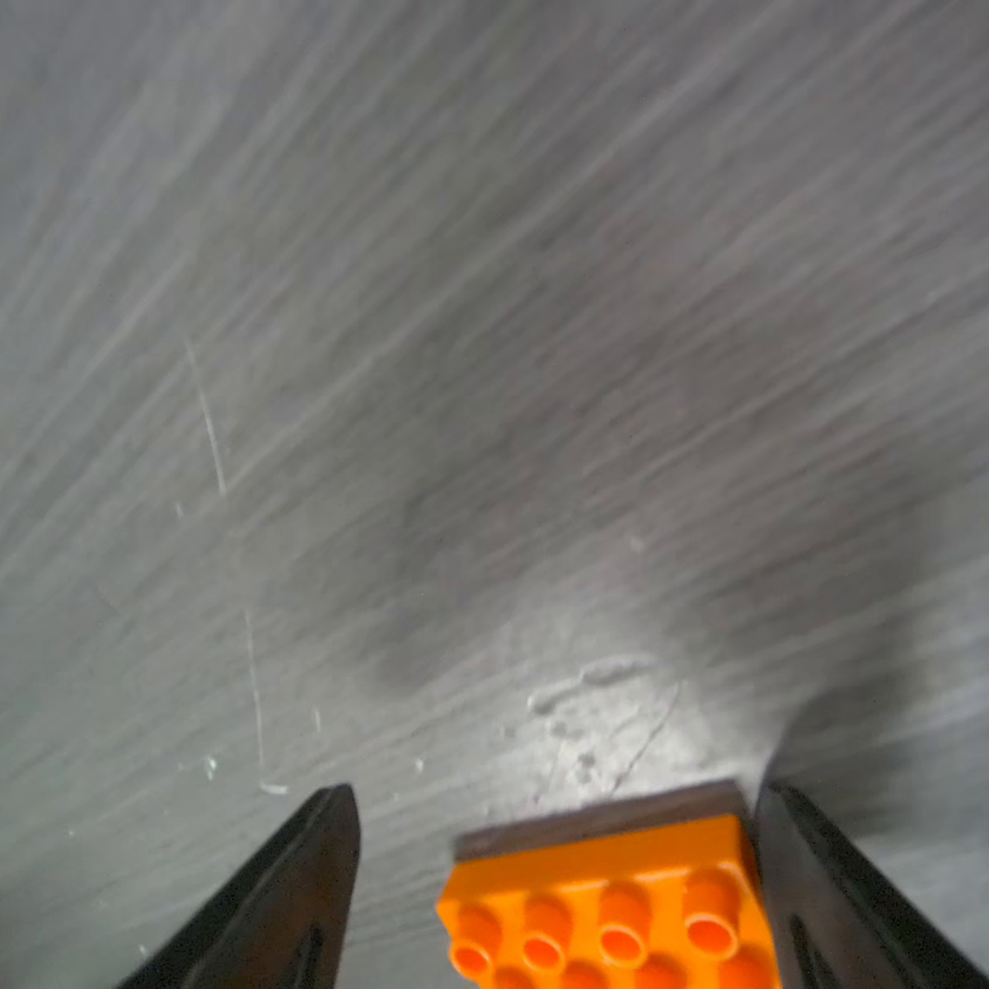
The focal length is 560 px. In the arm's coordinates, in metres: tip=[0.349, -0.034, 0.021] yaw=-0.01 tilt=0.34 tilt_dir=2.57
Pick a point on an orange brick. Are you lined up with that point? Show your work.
Orange brick: at (625, 911)
Spot straight below the gripper: (591, 778)
Error right in the picture ≈ 0.009 m
Error up in the picture ≈ -0.016 m
Picture right, in the arm's axes = (cos(yaw), sin(yaw)) = (cos(-0.01), sin(-0.01)) = (1.000, -0.010)
Picture up, in the arm's axes = (-sin(yaw), cos(yaw)) = (0.010, 1.000)
Move = error right * picture right + error up * picture up = 0.009 * (1.000, -0.010) + (-0.016) * (0.010, 1.000) = (0.009, -0.016) m
Target = tip + move = (0.349, -0.034) + (0.009, -0.016) = (0.358, -0.050) m
Length of the move = sqrt(0.009^2 + (-0.016)^2) = 0.018 m
Lined up (within 0.02 m)? 0.018 < 0.02, so yes
